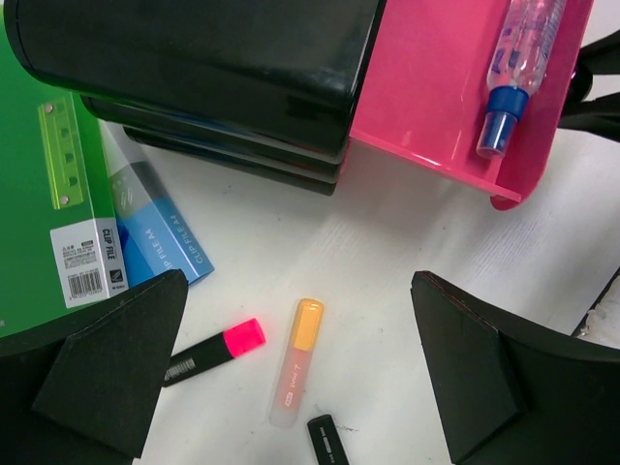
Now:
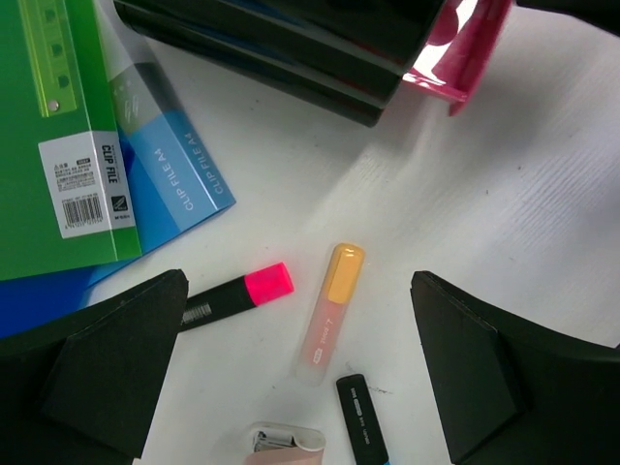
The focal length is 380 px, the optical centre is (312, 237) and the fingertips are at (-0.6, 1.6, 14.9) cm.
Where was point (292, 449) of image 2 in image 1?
out of view
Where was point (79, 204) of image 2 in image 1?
[82, 279]
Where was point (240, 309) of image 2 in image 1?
[220, 361]
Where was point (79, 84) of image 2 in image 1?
[86, 182]
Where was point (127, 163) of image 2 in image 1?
[123, 242]
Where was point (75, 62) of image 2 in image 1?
[83, 165]
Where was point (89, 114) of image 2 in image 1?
[93, 205]
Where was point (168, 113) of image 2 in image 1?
[156, 200]
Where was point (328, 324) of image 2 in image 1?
[297, 369]
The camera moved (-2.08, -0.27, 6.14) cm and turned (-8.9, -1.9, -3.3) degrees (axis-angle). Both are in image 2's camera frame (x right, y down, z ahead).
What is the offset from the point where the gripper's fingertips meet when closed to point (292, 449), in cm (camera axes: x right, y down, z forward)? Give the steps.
Same point in image 1: out of view, so can't triangulate
Depth by eye ~ 29.4 cm
Right of the camera = (x - centre x) * depth / focal length = (292 - 312) * 29.4 / 380 = -1.5 cm
Down from the camera = (y - centre y) * depth / focal length = (449 - 237) * 29.4 / 380 = 16.4 cm
Offset = (right, down, depth) - fingertips = (-1.5, 16.4, 29.4) - (-0.6, 1.6, 14.9) = (-0.9, 14.8, 14.5) cm
Between the fingers? no
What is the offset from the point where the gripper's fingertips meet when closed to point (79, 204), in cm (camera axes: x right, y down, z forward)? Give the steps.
Same point in image 1: (82, 279)
Lens distortion: small, but the point shifts too little to triangulate reliably
Depth by eye ~ 26.7 cm
Right of the camera ~ -16.6 cm
Down from the camera ~ -2.3 cm
Offset = (right, down, depth) - fingertips = (-16.6, -2.3, 26.7) - (-0.6, 1.6, 14.9) = (-16.0, -3.9, 11.8) cm
Between the fingers? no
